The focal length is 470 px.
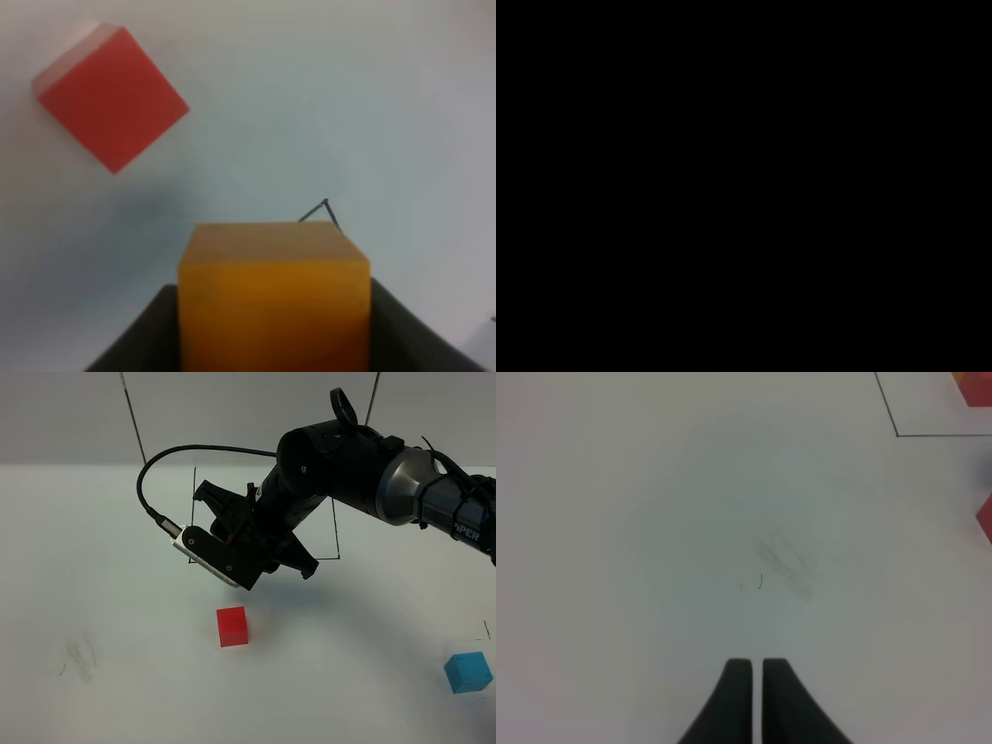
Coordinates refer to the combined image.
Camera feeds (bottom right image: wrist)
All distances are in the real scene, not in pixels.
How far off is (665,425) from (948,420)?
0.959 ft

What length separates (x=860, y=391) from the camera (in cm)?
51.6

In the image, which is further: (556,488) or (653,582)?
(556,488)

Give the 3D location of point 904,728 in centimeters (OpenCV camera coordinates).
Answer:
(10.7, 11.5, 31.8)

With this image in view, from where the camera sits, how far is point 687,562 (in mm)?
388

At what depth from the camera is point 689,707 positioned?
1.059ft

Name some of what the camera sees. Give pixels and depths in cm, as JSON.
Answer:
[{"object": "template", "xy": [976, 391], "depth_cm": 52.2}]

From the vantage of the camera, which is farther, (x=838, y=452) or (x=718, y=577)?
(x=838, y=452)

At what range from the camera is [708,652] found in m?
0.345

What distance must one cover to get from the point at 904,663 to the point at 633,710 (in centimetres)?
19.4

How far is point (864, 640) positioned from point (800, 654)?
5.0cm

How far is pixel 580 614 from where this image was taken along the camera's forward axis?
0.360m

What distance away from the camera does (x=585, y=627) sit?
35.4 centimetres

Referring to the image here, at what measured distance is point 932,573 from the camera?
38.6 centimetres

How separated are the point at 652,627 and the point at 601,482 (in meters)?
0.158

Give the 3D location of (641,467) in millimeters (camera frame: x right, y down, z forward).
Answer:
(-96, -83, 447)

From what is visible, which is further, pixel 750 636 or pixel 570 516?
pixel 570 516

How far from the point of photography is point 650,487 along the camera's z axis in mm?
434
